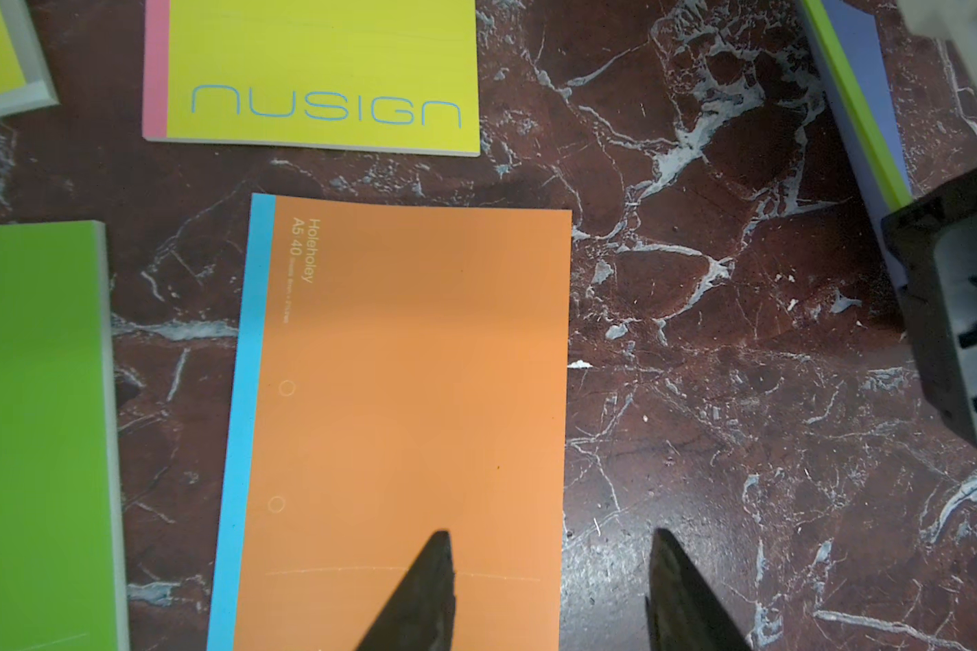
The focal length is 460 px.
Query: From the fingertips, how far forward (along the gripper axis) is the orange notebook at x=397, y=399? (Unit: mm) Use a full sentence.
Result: For the fingertips to be even with the orange notebook at x=397, y=399, the arm must advance 107 millimetres.
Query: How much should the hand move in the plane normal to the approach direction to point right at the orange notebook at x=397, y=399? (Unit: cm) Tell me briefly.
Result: It's 7.0 centimetres to the left and 5.2 centimetres down.
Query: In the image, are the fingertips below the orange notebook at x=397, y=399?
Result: Yes.
